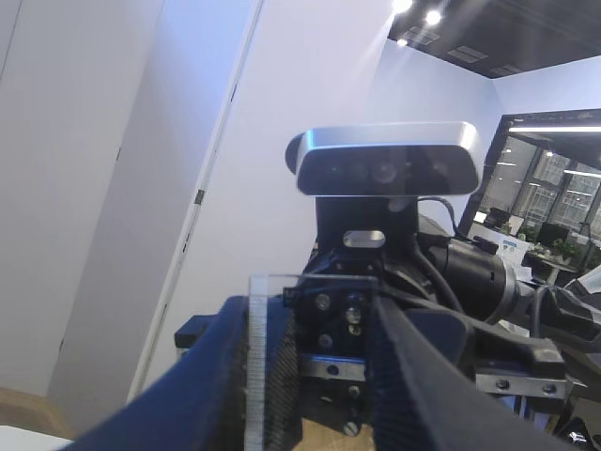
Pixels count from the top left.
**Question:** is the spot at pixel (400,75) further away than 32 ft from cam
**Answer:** no

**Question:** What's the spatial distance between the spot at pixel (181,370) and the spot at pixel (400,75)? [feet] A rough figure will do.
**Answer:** 14

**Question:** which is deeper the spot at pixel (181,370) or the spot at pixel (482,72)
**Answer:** spot at pixel (482,72)

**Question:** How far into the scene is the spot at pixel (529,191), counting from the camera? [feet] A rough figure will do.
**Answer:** 15

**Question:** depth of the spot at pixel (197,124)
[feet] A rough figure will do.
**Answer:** 5

